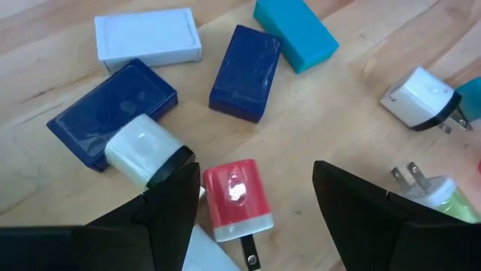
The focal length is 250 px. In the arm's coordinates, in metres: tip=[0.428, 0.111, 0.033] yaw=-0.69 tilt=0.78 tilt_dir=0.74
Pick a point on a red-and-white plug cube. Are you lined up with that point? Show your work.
Red-and-white plug cube: pixel (237, 197)
Where the gripper would land if it went straight down: (257, 182)
Offset right in the picture: about -0.010 m
Offset up in the picture: about -0.007 m
Picture right, in the arm's axes = (cos(yaw), sin(yaw)) = (cos(-0.69), sin(-0.69)) = (0.771, -0.637)
Picture up, in the arm's axes = (-sin(yaw), cos(yaw)) = (0.637, 0.771)
Move = offset right * picture right + offset up * picture up = -0.010 * (0.771, -0.637) + (-0.007) * (0.637, 0.771) = (-0.012, 0.001) m
Goal = tip + move = (0.428, 0.111) + (-0.012, 0.001) = (0.416, 0.112) m
Length of the move = sqrt((-0.012)^2 + 0.001^2) = 0.012 m
Lined up (within 0.02 m)? 0.012 < 0.02, so yes
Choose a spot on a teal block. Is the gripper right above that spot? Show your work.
Teal block: pixel (295, 34)
Where the gripper would land if it went straight down: (257, 182)
Offset right in the picture: about 0.032 m
Offset up in the picture: about 0.108 m
Picture right, in the arm's axes = (cos(yaw), sin(yaw)) = (cos(-0.69), sin(-0.69)) = (0.771, -0.637)
Picture up, in the arm's axes = (-sin(yaw), cos(yaw)) = (0.637, 0.771)
Move = offset right * picture right + offset up * picture up = 0.032 * (0.771, -0.637) + 0.108 * (0.637, 0.771) = (0.093, 0.063) m
Goal = tip + move = (0.428, 0.111) + (0.093, 0.063) = (0.521, 0.174) m
Length of the move = sqrt(0.093^2 + 0.063^2) = 0.112 m
Lined up (within 0.02 m)? 0.112 >= 0.02, so no
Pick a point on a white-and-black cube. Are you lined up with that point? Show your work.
White-and-black cube: pixel (144, 153)
Where the gripper would land if it went straight down: (257, 182)
Offset right in the picture: about -0.055 m
Offset up in the picture: about 0.012 m
Picture right, in the arm's axes = (cos(yaw), sin(yaw)) = (cos(-0.69), sin(-0.69)) = (0.771, -0.637)
Picture up, in the arm's axes = (-sin(yaw), cos(yaw)) = (0.637, 0.771)
Move = offset right * picture right + offset up * picture up = -0.055 * (0.771, -0.637) + 0.012 * (0.637, 0.771) = (-0.035, 0.044) m
Goal = tip + move = (0.428, 0.111) + (-0.035, 0.044) = (0.393, 0.155) m
Length of the move = sqrt((-0.035)^2 + 0.044^2) = 0.056 m
Lined up (within 0.02 m)? 0.056 >= 0.02, so no
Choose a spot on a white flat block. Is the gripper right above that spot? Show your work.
White flat block: pixel (147, 37)
Where the gripper would land if it went straight down: (257, 182)
Offset right in the picture: about -0.067 m
Offset up in the picture: about 0.091 m
Picture right, in the arm's axes = (cos(yaw), sin(yaw)) = (cos(-0.69), sin(-0.69)) = (0.771, -0.637)
Picture up, in the arm's axes = (-sin(yaw), cos(yaw)) = (0.637, 0.771)
Move = offset right * picture right + offset up * picture up = -0.067 * (0.771, -0.637) + 0.091 * (0.637, 0.771) = (0.006, 0.113) m
Goal = tip + move = (0.428, 0.111) + (0.006, 0.113) = (0.434, 0.224) m
Length of the move = sqrt(0.006^2 + 0.113^2) = 0.113 m
Lined up (within 0.02 m)? 0.113 >= 0.02, so no
